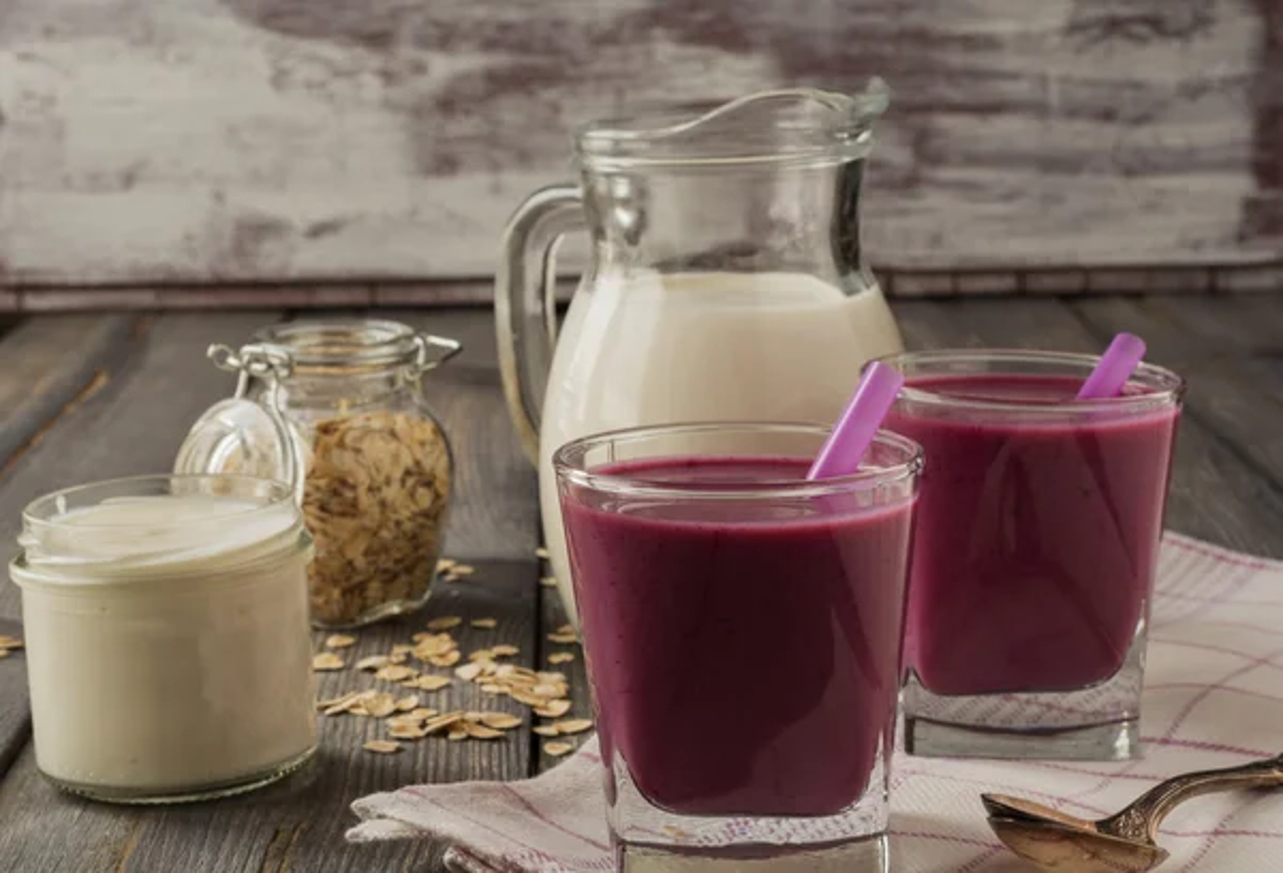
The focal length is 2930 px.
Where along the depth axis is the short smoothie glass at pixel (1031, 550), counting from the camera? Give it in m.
0.770
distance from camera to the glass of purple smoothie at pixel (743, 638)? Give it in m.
0.673
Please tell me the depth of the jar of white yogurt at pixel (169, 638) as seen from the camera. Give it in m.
0.758
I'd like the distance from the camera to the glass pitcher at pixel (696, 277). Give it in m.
0.834
